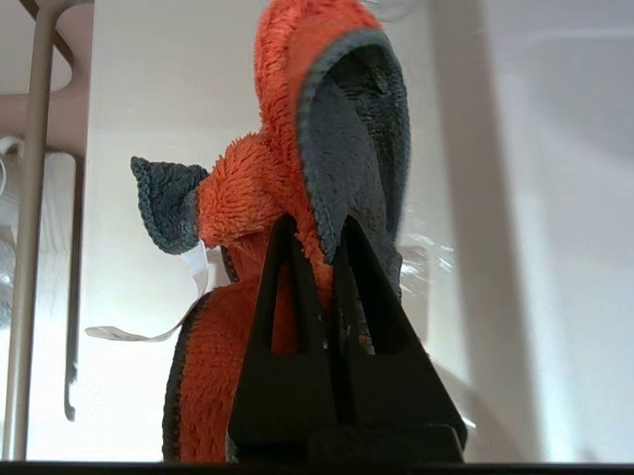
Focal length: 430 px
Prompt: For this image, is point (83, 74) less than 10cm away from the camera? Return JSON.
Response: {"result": false}

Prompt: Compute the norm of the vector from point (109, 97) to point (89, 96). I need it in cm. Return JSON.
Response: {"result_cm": 1.3}

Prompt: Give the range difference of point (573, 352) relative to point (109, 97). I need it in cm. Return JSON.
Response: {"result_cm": 5.0}

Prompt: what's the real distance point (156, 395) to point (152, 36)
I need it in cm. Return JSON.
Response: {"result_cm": 22.9}

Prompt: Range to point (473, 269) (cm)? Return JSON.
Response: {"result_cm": 28.7}

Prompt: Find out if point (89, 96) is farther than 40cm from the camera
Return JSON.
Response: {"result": false}

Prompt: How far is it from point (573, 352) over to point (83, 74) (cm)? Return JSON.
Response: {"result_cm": 38.0}

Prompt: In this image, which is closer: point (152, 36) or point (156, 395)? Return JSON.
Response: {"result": "point (156, 395)"}

